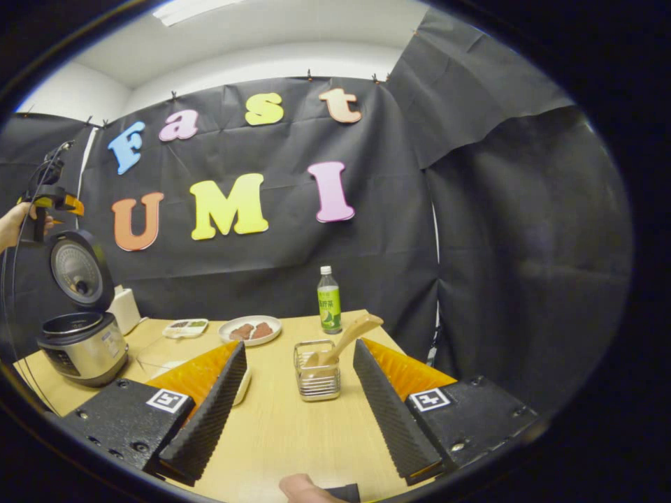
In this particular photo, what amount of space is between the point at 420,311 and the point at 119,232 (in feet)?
4.906

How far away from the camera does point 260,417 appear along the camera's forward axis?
24.5cm

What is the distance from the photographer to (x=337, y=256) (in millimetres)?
923

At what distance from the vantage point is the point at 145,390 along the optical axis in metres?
0.049

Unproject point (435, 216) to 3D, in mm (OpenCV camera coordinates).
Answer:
(450, -172, 914)

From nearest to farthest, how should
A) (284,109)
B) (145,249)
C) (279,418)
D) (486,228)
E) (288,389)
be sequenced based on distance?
(279,418) → (288,389) → (486,228) → (145,249) → (284,109)

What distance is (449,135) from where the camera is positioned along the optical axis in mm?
678

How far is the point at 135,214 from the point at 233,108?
0.769 m

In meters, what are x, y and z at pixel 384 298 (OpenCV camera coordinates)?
(0.218, 0.227, 0.932)

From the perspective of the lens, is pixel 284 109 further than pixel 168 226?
Yes

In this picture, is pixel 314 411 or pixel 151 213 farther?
pixel 151 213

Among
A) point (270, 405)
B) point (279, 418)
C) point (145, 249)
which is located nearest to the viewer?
point (279, 418)

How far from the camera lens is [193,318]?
31.55 inches

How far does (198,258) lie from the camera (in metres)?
0.818

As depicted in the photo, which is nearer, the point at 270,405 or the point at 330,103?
the point at 270,405

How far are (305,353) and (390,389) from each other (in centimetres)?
29.8

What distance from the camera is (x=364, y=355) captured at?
0.125 metres

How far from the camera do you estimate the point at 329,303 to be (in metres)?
0.594

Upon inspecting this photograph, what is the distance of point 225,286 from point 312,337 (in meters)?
0.495

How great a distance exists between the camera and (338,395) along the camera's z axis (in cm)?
30.5

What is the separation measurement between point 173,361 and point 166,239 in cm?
64.7

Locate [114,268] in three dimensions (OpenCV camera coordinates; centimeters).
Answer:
(-102.1, 8.6, 66.3)

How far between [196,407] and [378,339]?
52.3 cm
